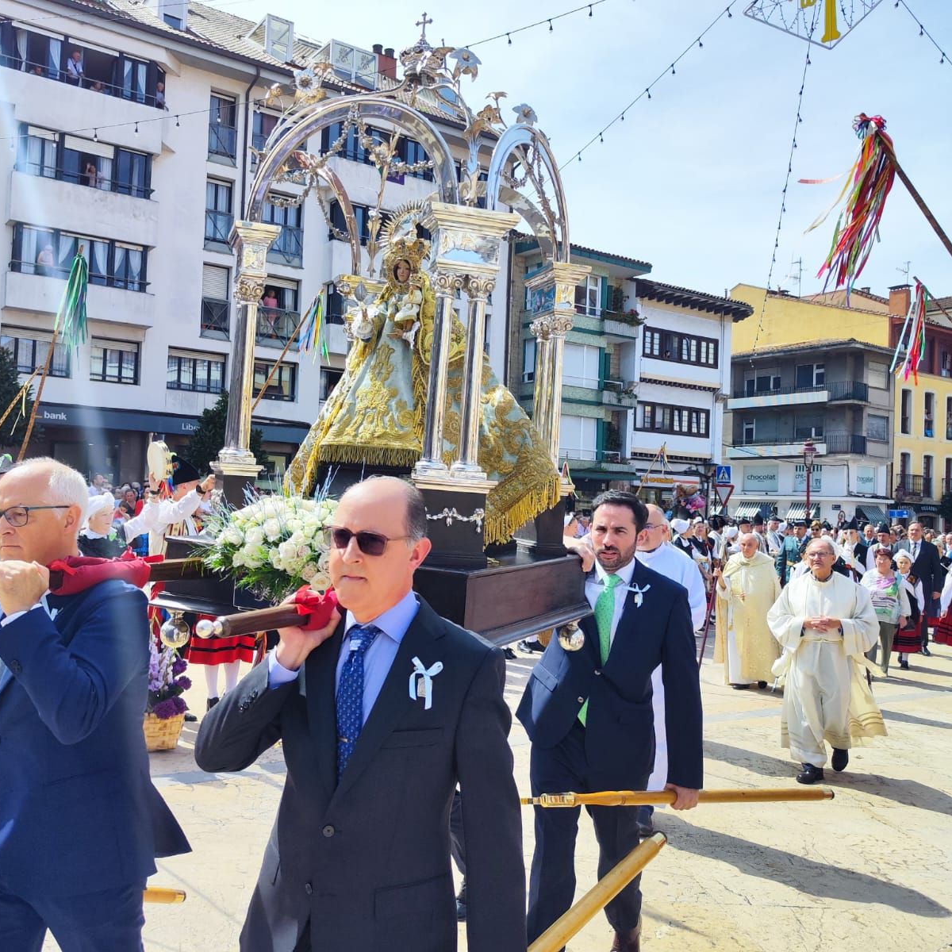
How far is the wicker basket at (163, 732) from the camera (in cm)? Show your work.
Opposite edges: (143, 724), (184, 724)
True size ≈ 31.6 cm
Size in the image = 184 − 143 = 41 px
Focal length ≈ 970 px
Depth = focal length × true size ÷ size in the image = 970 × 31.6 ÷ 41 = 747.6 cm
